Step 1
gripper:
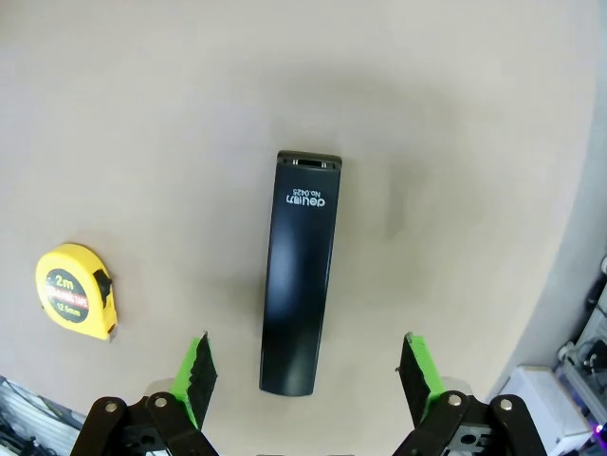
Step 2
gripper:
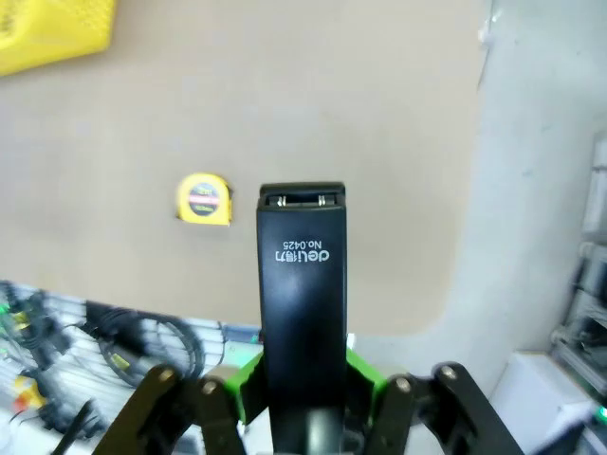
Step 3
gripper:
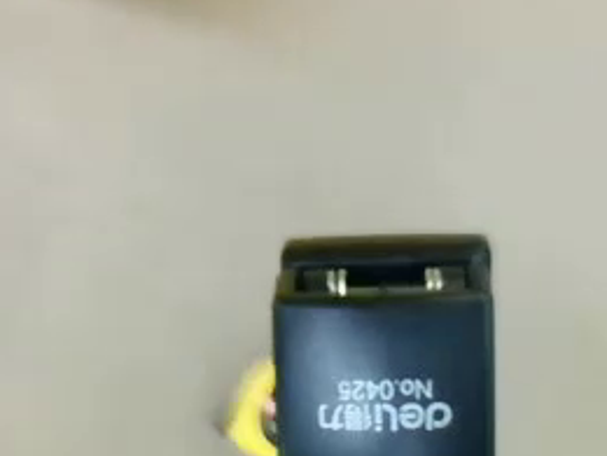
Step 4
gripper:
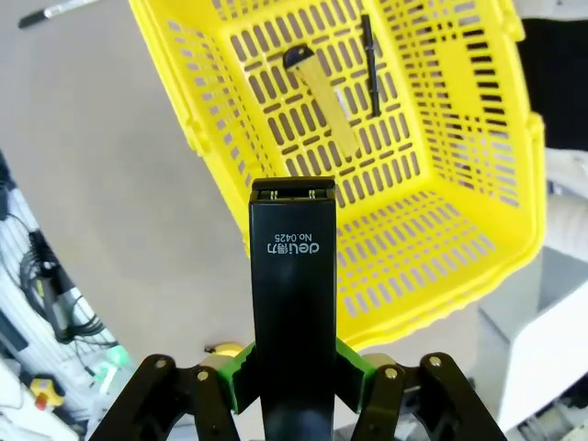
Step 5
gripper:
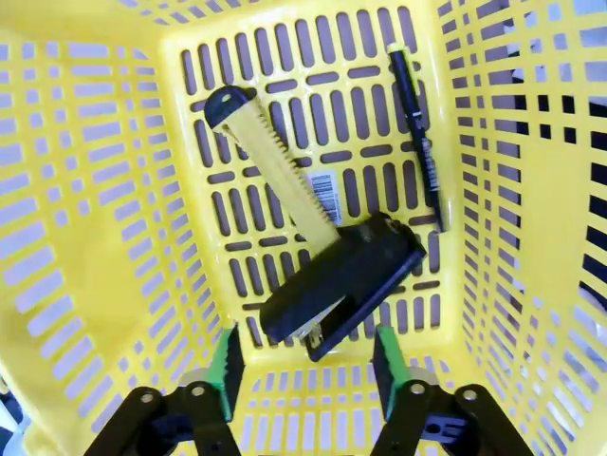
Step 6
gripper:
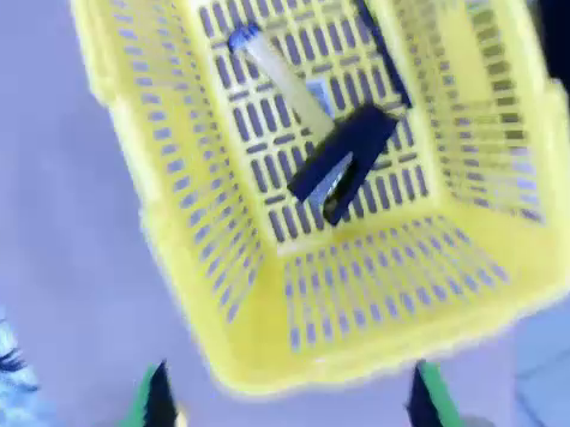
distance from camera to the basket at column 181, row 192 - 27 cm
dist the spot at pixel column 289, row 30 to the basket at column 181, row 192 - 21 cm
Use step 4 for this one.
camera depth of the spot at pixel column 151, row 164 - 38 cm
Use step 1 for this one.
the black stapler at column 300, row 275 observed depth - 15 cm
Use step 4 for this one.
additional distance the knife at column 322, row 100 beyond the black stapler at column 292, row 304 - 26 cm
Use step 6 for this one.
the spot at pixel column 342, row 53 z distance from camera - 40 cm
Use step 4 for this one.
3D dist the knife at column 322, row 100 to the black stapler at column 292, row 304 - 31 cm
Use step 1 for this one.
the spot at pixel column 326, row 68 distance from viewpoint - 16 cm
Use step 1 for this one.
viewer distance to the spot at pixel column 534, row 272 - 20 cm
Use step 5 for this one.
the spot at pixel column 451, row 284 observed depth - 25 cm
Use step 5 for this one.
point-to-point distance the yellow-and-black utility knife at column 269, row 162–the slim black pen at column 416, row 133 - 10 cm
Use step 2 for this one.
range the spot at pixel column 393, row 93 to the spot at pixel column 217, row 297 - 34 cm
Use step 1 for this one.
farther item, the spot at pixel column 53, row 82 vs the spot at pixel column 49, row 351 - the spot at pixel column 49, row 351
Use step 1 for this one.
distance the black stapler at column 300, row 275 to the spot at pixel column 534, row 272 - 16 cm
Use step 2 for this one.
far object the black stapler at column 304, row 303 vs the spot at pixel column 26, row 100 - the spot at pixel column 26, row 100
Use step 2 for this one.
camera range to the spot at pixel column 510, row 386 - 144 cm
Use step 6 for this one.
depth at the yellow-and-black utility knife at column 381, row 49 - 39 cm
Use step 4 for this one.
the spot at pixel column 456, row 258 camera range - 31 cm
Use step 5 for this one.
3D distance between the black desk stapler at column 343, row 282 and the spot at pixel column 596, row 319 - 15 cm
